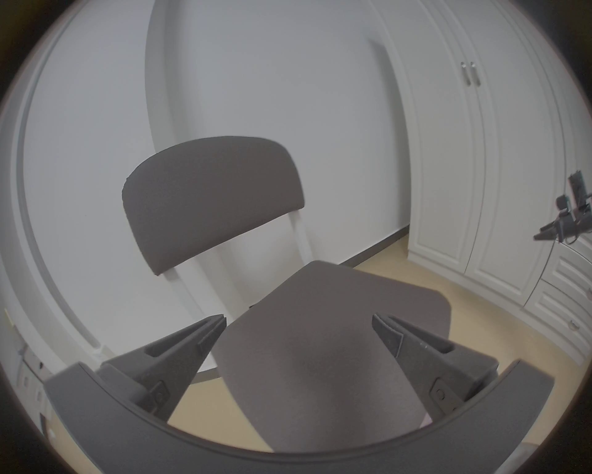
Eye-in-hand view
Input: closer to camera: the point at [401, 146] or the point at [213, 303]? Tell me briefly.
Output: Should be the point at [213, 303].
Input: How far away does the point at [437, 198] sit from the point where this was shot? (Unit: cm) Tell me briefly.
Output: 63.8 cm.
Input: Distance of the point at [232, 177] from the lens? (Unit: cm) Tell me briefly.
Output: Looks like 28.8 cm.
